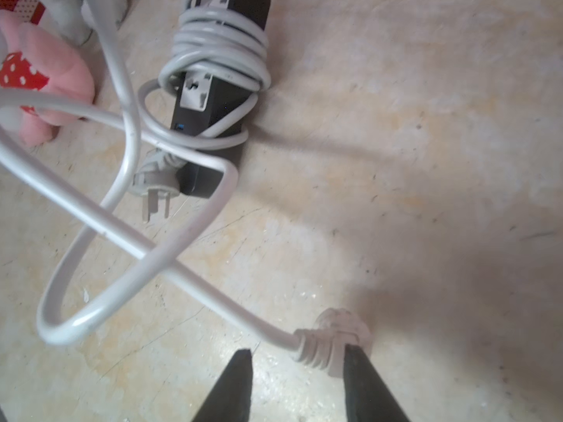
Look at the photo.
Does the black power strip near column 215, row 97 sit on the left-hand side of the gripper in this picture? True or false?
true
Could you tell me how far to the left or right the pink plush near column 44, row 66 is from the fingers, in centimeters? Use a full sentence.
The left/right displacement of the pink plush near column 44, row 66 relative to the tool tip is 28.2 centimeters to the left.
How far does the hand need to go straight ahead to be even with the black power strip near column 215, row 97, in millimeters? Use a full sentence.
Looking down the gripper's axis, the fingertips are behind the black power strip near column 215, row 97 by 143 millimeters.
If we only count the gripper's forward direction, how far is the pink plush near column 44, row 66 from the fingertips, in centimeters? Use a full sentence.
In the pointing direction, the distance still to close between the jaws and the pink plush near column 44, row 66 is 26.7 centimeters.
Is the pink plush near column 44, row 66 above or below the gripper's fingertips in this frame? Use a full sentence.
In the frame, the pink plush near column 44, row 66 is above the gripper's fingertips.
